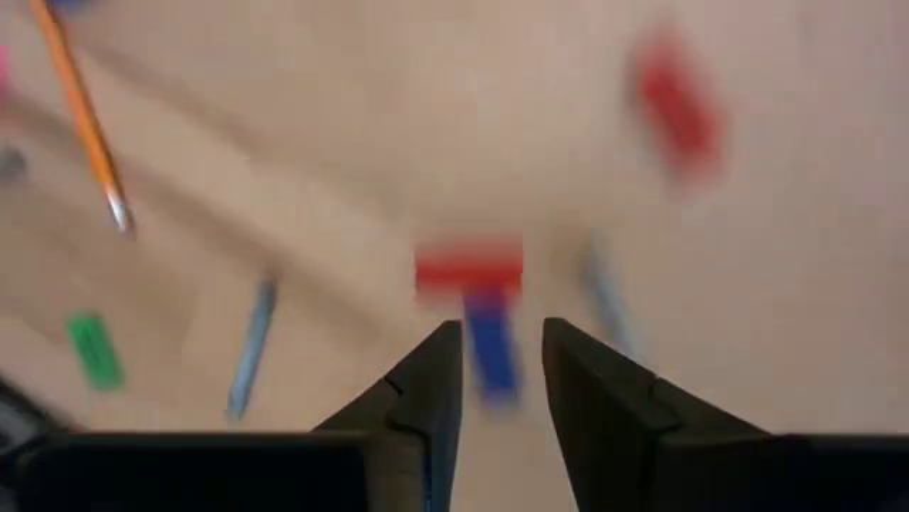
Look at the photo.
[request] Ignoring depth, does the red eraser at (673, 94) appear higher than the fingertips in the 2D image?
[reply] yes
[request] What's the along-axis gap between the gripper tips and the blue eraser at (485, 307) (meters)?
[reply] ~0.101 m
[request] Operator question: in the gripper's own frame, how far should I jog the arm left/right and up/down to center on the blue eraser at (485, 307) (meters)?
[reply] 0.003 m right; 0.043 m down
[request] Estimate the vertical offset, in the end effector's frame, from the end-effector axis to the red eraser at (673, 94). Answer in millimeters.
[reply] 53 mm up
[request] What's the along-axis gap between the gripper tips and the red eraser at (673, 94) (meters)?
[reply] ~0.101 m
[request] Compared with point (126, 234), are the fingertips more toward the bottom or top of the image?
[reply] bottom
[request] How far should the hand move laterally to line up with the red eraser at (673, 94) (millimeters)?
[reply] 78 mm right
